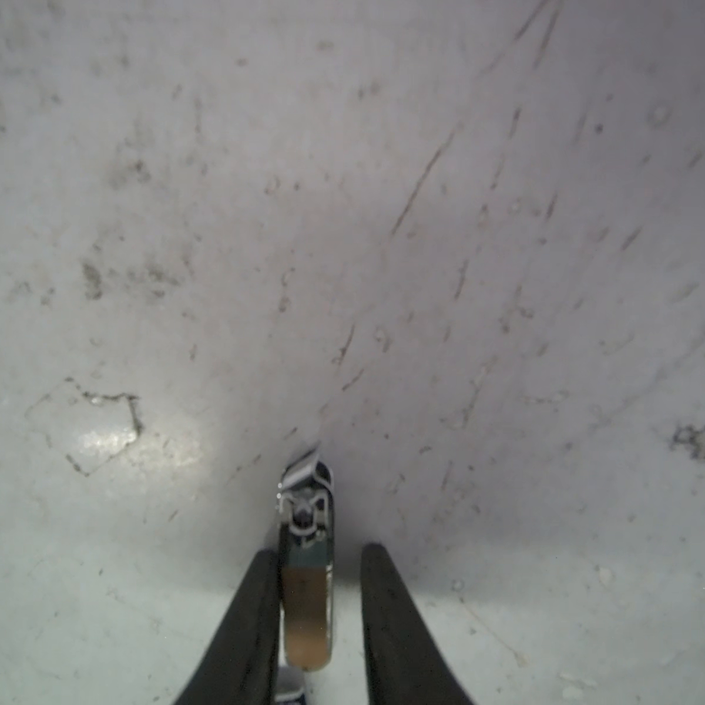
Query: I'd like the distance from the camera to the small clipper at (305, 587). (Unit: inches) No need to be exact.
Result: 3 inches.
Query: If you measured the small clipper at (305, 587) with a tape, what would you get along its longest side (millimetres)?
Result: 53 millimetres.
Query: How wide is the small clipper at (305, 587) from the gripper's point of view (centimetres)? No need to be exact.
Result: 1 centimetre.
